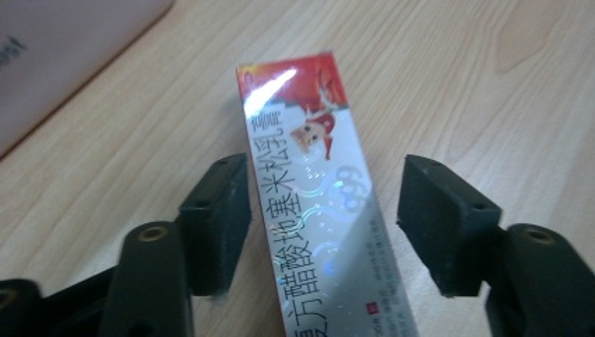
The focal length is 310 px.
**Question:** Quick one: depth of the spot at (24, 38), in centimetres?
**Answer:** 11 cm

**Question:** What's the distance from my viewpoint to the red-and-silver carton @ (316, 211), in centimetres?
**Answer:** 10 cm

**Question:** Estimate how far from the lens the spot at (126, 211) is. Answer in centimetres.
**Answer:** 12 cm

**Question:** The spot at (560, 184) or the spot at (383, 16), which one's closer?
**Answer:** The spot at (560, 184)

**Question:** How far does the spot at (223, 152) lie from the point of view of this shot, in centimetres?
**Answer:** 13 cm

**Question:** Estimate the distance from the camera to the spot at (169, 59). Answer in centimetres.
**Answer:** 15 cm

